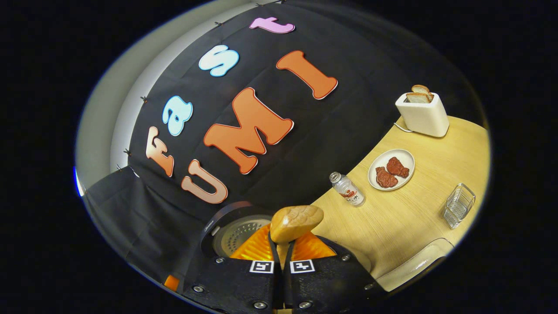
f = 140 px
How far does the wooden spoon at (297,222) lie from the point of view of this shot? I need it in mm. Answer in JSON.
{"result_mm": 89}

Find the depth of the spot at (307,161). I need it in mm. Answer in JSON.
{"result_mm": 670}

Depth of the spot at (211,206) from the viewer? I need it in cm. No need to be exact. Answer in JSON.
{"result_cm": 86}

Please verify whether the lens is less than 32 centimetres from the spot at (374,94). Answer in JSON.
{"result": false}

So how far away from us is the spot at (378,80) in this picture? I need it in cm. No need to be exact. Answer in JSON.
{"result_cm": 47}

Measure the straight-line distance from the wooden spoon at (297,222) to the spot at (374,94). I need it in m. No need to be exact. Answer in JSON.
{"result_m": 0.77}

